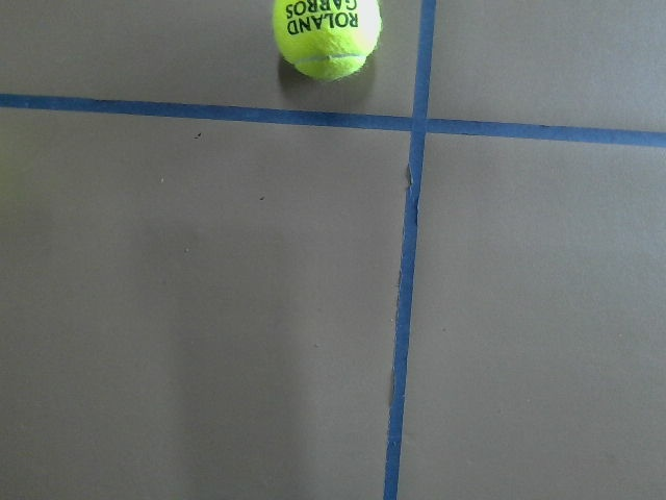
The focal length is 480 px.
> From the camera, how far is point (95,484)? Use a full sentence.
The camera is separated from point (95,484) by 37.0 cm.
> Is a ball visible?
Yes.
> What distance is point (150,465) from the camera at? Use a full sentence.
The estimated depth of point (150,465) from the camera is 36.8 cm.
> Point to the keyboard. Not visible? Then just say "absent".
absent
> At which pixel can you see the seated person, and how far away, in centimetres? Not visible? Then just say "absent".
absent
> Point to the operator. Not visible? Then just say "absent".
absent
